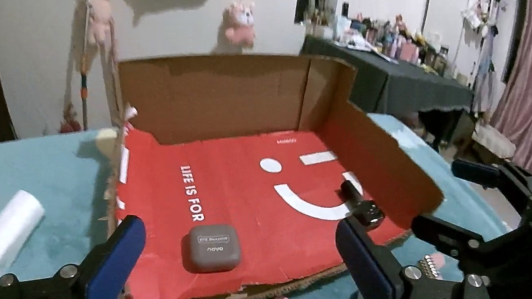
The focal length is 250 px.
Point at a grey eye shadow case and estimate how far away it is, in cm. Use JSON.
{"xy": [212, 248], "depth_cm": 21.8}
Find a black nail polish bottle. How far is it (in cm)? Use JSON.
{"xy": [363, 209], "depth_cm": 27.0}
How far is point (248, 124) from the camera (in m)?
0.40
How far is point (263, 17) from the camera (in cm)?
124.1
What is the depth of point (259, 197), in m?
0.30
